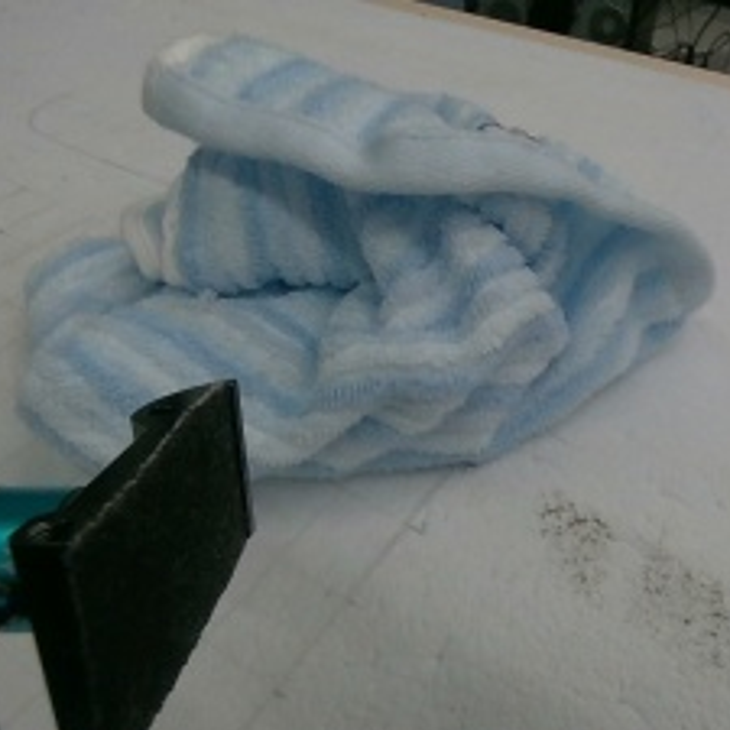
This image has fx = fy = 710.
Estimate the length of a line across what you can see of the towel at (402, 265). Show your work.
Actual size ≈ 19.0 cm
Edge pixels: (71, 245), (709, 284)
Size in the image = √((709 - 71)² + (284 - 245)²) = 639 px
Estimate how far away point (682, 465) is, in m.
0.185
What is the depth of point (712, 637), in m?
0.151
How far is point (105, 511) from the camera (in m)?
0.065
